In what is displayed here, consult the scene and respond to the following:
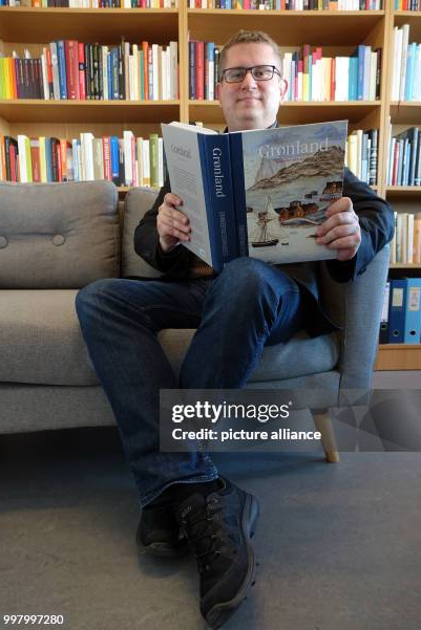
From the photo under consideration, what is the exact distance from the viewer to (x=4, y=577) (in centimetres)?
71

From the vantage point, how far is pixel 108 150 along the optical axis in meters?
1.97

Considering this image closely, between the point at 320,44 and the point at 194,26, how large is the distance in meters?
0.61

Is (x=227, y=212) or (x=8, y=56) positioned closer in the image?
(x=227, y=212)

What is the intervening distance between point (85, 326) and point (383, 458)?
0.80 m

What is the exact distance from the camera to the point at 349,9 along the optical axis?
1.87 meters

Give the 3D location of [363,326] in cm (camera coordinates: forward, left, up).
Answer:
(100, -34, -3)

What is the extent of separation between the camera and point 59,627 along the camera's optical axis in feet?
2.02

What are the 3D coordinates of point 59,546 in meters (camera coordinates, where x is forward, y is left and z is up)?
(0.79, 0.26, -0.40)

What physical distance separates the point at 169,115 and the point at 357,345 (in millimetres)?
1556

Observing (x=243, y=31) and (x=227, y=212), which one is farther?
(x=243, y=31)

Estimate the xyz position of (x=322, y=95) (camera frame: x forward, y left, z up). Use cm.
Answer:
(197, -49, 95)

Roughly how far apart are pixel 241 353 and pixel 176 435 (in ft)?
0.57

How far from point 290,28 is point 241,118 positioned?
130cm

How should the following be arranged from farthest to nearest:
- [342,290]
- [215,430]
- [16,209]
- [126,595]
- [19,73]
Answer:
[19,73], [16,209], [342,290], [215,430], [126,595]

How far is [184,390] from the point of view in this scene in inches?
31.6

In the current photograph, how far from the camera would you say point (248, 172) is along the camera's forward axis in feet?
2.34

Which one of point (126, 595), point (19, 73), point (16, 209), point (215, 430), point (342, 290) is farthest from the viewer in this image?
point (19, 73)

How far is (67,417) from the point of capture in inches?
37.4

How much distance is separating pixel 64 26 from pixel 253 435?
198 centimetres

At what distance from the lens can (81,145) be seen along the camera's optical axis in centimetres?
197

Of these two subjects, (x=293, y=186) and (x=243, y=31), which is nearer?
(x=293, y=186)

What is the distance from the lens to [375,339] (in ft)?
3.35
